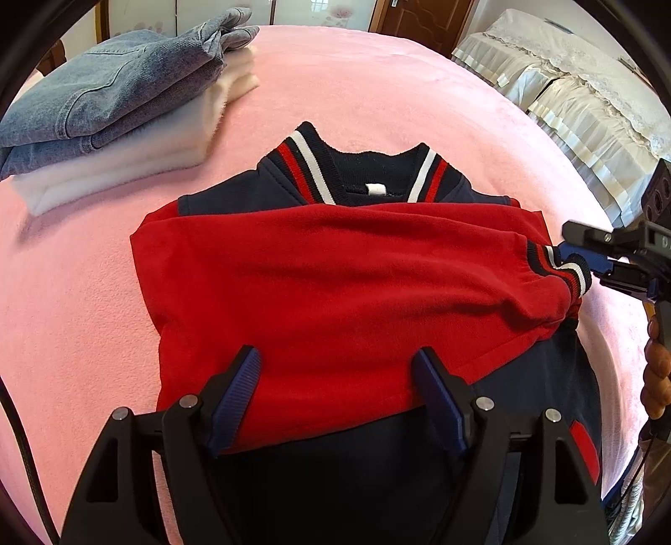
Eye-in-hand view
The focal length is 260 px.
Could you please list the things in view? In view are a red and navy garment, folded denim, a folded white item, a pink blanket, black gripper parts, a hand, a brown door and some pale ruffled fabric.
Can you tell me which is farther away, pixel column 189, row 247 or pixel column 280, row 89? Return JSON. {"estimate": "pixel column 280, row 89"}
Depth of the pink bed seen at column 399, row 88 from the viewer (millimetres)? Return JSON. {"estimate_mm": 314}
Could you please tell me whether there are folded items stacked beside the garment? Yes, there are.
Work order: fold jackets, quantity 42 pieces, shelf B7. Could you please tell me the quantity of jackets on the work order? 42 pieces
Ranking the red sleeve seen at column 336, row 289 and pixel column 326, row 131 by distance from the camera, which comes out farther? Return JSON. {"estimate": "pixel column 326, row 131"}
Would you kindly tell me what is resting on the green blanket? The blanket is pink; clothes are resting on it.
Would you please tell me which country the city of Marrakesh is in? Marrakesh is in Morocco.
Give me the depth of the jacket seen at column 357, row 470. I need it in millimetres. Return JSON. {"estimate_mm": 90}
